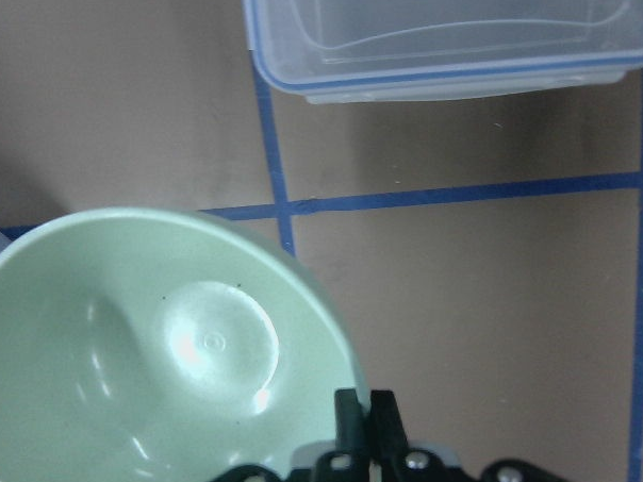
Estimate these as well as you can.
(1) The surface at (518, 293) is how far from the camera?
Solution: 337 mm
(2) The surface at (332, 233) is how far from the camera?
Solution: 349 mm
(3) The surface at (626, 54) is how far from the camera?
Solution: 226 mm
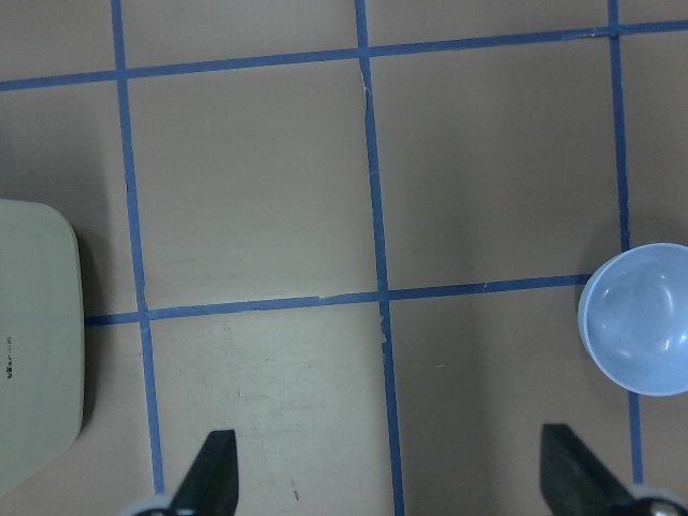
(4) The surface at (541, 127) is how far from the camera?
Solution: 486 mm
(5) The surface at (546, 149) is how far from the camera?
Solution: 486 mm
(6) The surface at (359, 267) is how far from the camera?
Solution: 493 mm
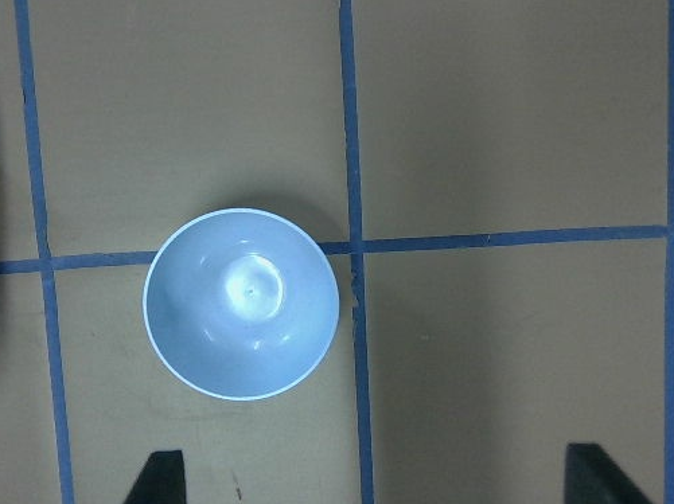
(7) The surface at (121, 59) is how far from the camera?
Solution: 459 mm
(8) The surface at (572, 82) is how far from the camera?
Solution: 464 mm
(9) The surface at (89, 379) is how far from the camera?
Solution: 491 mm
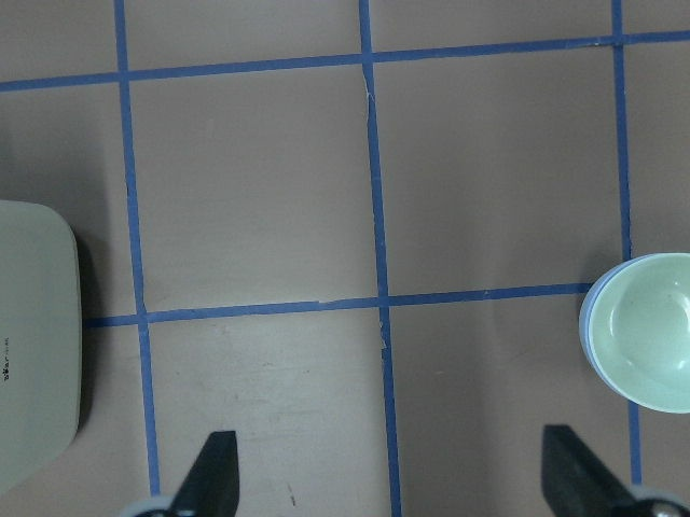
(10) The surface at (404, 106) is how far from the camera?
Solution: 487 mm
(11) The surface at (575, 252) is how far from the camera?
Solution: 490 mm
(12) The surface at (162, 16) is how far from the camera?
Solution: 487 mm
